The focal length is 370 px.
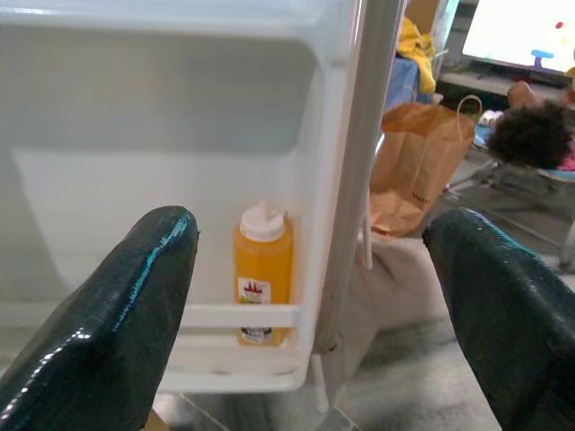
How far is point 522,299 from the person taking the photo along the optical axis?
0.212 feet

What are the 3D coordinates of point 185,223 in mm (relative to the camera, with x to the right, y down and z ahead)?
(-25, 2, 90)

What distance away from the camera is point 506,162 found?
40.17 inches

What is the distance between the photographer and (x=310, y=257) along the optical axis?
270mm

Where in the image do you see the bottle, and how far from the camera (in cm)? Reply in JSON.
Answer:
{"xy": [262, 270], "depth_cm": 33.3}

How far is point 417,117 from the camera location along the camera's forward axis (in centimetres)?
103.0

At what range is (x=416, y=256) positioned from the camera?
970mm

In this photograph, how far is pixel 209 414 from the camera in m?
0.635

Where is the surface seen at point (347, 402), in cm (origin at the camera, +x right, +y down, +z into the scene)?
(11.2, 34.8, 66.3)

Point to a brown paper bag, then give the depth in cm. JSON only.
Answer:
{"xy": [422, 171], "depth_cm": 95.4}

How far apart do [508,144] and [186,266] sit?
3.391ft

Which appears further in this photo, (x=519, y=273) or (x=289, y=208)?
(x=289, y=208)

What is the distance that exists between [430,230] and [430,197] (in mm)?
959

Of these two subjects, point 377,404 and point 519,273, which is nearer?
point 519,273

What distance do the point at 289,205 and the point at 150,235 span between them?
11.04 inches

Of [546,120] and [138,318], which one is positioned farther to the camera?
[546,120]

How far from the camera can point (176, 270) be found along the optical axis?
0.271 ft

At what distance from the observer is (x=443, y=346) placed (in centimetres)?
77.9

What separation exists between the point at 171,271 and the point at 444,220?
70 mm
